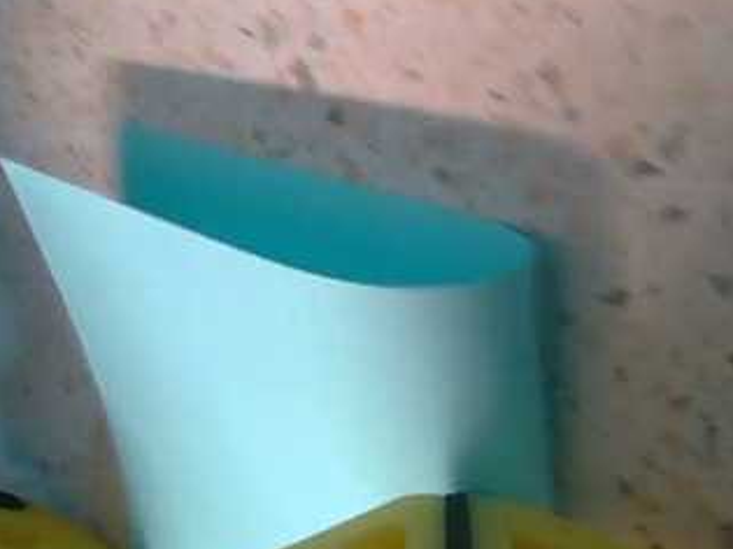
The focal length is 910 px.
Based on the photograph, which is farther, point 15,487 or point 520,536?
point 15,487

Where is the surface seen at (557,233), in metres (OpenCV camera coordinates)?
(0.019, -0.004, 0.091)

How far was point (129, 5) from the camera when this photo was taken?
14.3 centimetres

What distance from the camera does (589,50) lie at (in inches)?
3.31

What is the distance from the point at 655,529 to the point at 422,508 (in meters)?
0.02

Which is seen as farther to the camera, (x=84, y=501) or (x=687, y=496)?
(x=84, y=501)

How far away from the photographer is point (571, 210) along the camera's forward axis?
9.0 centimetres

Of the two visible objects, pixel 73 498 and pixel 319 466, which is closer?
pixel 319 466

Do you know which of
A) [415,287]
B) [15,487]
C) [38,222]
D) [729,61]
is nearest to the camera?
[729,61]

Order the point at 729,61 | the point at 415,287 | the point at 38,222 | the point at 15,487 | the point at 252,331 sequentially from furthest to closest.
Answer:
1. the point at 15,487
2. the point at 38,222
3. the point at 252,331
4. the point at 415,287
5. the point at 729,61

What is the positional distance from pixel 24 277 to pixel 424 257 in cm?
11.4

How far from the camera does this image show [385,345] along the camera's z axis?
0.352 feet

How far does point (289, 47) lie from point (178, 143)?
0.104 ft

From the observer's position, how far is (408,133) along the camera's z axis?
0.10 metres

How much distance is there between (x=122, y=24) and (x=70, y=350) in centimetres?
6.7

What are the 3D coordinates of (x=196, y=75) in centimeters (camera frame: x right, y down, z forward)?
(-2.5, -2.9, 13.3)

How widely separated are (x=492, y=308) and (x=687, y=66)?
0.03m

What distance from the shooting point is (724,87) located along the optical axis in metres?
0.07

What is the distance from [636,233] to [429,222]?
0.088ft

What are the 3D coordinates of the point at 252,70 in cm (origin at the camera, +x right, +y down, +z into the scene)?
(-1.5, -2.8, 12.3)

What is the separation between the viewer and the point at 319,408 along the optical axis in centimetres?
12.1

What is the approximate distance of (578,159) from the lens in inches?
3.45

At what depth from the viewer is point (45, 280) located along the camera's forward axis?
18.4 centimetres
